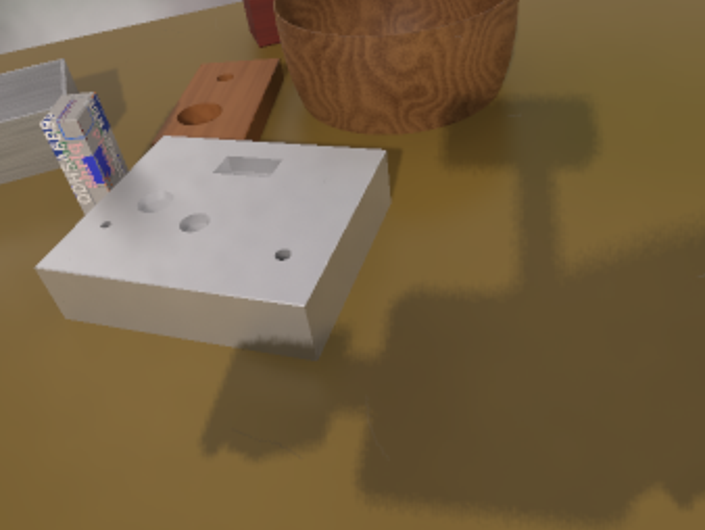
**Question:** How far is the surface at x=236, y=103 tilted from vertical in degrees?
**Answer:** 90

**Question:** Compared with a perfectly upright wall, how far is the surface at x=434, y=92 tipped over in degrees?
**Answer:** 8

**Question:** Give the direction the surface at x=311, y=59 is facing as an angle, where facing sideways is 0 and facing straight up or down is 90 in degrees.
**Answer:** 2

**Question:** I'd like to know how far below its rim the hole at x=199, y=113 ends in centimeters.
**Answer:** 1

